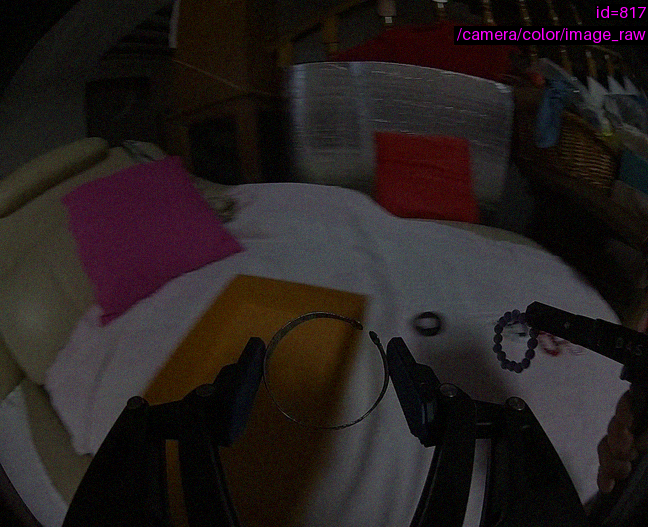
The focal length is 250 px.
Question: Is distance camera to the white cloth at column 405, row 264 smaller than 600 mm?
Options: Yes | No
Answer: Yes

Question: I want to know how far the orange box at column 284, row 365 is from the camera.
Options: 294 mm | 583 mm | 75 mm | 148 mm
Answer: 294 mm

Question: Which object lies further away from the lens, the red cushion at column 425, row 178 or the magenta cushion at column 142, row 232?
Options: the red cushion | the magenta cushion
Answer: the red cushion

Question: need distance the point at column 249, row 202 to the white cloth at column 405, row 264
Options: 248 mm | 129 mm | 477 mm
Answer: 477 mm

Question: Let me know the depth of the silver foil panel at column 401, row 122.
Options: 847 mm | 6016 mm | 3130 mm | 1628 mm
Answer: 847 mm

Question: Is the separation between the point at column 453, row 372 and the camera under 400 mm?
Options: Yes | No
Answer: Yes

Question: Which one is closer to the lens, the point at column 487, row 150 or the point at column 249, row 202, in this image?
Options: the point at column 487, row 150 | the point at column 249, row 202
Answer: the point at column 249, row 202

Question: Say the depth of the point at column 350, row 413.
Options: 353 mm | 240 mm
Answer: 240 mm

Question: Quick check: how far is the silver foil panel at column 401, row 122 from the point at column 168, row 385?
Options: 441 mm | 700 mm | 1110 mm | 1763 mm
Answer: 1110 mm

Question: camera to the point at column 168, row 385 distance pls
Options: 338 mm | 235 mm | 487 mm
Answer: 235 mm

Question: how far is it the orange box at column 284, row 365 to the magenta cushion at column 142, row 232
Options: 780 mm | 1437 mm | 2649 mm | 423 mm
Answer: 423 mm

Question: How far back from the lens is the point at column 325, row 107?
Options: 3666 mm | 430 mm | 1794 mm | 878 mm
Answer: 878 mm

